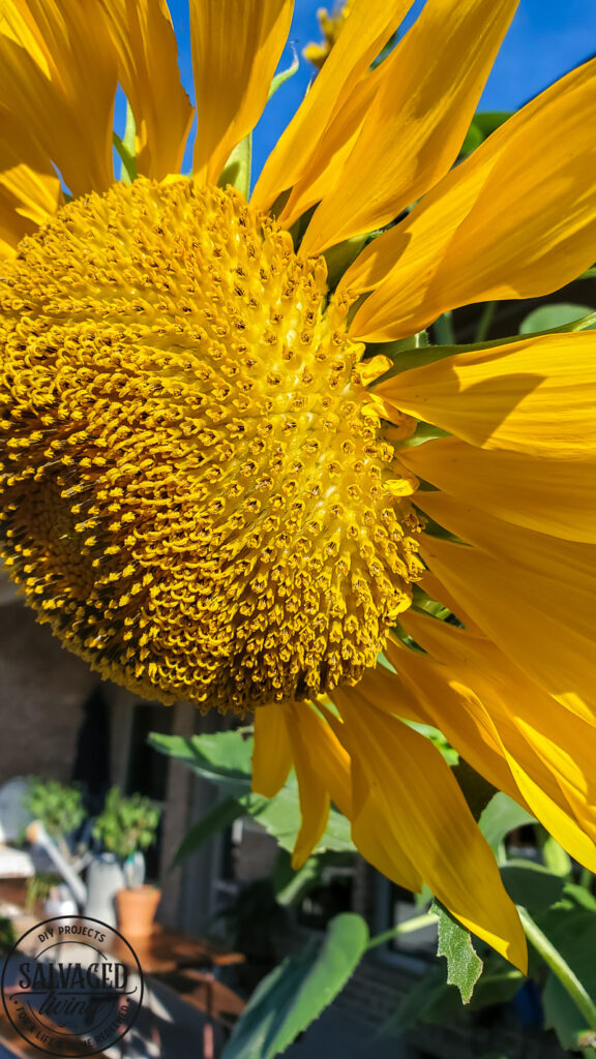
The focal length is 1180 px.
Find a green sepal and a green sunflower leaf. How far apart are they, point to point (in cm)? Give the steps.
Green sepal: pixel (127, 148), depth ≈ 34.7 cm
Green sunflower leaf: pixel (237, 788), depth ≈ 49.1 cm
Offset in the image plane ≈ 22.1 cm
Depth offset = 49.1 − 34.7 = 14.4 cm
Total distance = √(offset in the image plane² + depth offset²) = √(22.1² + 14.4²) = 26.4 cm
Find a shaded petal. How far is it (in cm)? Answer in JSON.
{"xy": [435, 825], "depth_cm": 33.7}
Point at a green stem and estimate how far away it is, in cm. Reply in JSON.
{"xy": [403, 929], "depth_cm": 59.2}
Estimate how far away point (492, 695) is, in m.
0.32
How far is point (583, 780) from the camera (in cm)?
30.8
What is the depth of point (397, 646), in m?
0.34
